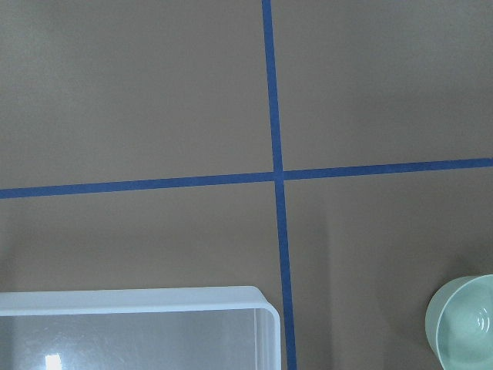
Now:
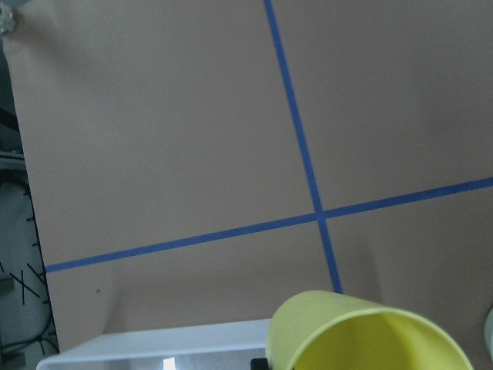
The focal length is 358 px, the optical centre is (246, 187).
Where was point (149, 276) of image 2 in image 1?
[58, 222]
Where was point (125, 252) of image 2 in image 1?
[31, 189]
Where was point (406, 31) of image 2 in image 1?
out of view
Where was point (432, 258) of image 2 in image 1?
[386, 236]
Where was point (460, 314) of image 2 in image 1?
[405, 296]
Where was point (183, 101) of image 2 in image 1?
[138, 17]
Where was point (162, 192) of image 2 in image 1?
[93, 121]
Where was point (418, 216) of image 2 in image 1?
[379, 190]
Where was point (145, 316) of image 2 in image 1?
[45, 272]
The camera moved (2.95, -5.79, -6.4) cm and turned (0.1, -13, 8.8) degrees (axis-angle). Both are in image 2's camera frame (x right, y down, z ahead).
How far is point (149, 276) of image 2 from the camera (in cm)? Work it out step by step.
Match in image 1: (58, 222)
Lens distortion: small
With the camera's turn undone = (58, 222) rotated by (-0.1, 13, -8.8) degrees = (158, 240)
Shift in y = 240 − 276 = -36 px
Pixels from centre = 240 − 187 = 53 px
Depth = (focal length × move down − pixels from centre × move ahead) / shift = (358 × (-5.79) − 53 × (-6.4)) / (-36) = (-2072.82 − (-339.2)) / (-36) = -1733.62 / (-36) = 48.2 cm
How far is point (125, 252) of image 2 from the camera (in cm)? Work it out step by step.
Match in image 1: (31, 189)
Lens distortion: small
With the camera's turn undone = (31, 189) rotated by (-0.1, 13, -8.8) degrees = (132, 213)
Shift in y = 213 − 252 = -39 px
Pixels from centre = 213 − 187 = 26 px
Depth = (focal length × move down − pixels from centre × move ahead) / shift = (358 × (-5.79) − 26 × (-6.4)) / (-39) = (-2072.82 − (-166.4)) / (-39) = -1906.42 / (-39) = 48.9 cm
